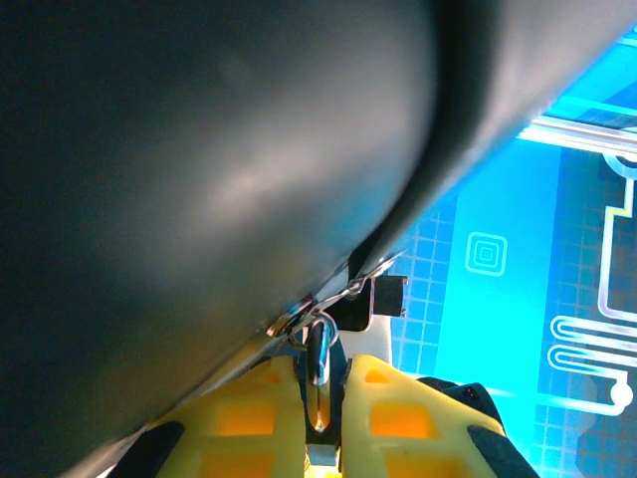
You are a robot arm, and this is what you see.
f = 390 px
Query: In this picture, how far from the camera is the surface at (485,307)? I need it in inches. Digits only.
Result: 27.9
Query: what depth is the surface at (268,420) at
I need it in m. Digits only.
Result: 0.066
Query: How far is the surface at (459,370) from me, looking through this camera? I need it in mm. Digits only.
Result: 692
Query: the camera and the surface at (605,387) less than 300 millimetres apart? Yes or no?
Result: no
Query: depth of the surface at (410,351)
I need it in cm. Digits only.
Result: 69.5
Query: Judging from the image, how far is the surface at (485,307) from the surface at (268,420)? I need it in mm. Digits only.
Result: 721
